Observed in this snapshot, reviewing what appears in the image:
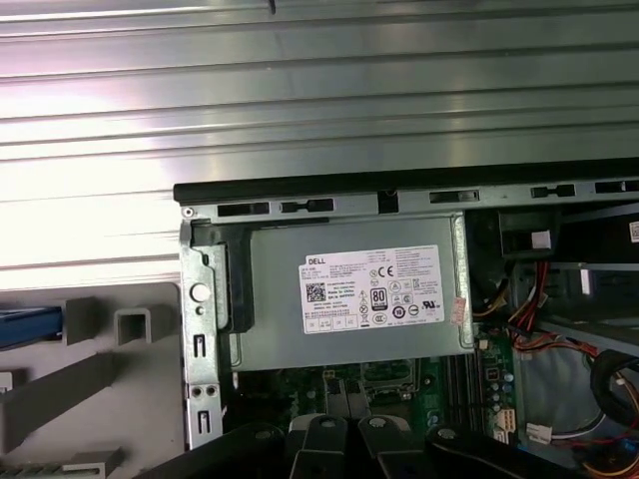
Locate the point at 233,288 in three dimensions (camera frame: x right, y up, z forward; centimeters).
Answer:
(-4.5, -2.3, 20.4)

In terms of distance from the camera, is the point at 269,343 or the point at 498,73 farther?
the point at 498,73

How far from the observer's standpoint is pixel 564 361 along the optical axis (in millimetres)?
372

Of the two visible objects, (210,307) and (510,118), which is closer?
(210,307)

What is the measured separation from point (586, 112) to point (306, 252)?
0.354m

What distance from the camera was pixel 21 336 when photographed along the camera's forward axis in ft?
0.918

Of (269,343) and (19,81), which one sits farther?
(19,81)

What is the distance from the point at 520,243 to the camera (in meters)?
0.224

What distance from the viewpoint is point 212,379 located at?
0.197 meters

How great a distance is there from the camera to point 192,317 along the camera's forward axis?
19.9 cm

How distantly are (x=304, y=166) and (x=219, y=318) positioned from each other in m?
0.214

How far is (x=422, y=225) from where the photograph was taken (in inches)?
8.59

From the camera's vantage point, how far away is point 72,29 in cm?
37.8

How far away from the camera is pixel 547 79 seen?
0.391 meters

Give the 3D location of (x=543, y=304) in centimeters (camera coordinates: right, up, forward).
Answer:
(20.7, -5.5, 36.1)

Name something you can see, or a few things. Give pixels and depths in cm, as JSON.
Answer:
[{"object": "blue-railed flat disk", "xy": [25, 325], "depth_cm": 28.5}]

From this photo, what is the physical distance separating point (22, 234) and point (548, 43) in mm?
547

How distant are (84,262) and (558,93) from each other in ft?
1.612
